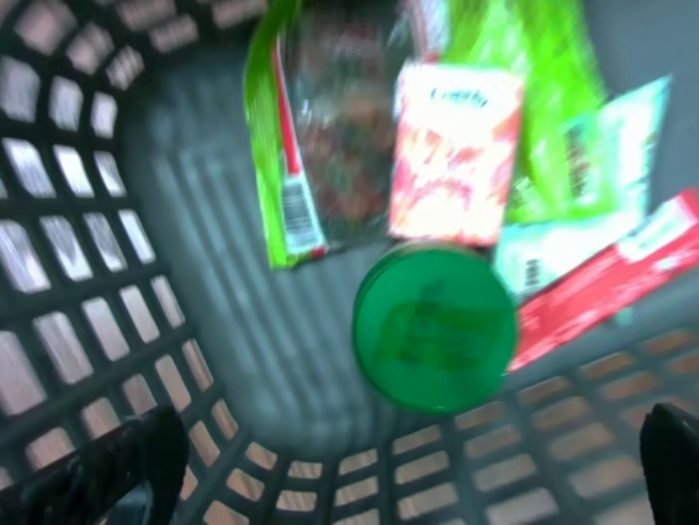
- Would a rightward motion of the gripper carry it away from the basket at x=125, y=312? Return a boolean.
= true
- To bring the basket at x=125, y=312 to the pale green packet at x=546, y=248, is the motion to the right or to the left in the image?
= right
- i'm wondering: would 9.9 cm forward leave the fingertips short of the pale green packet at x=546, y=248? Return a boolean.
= true
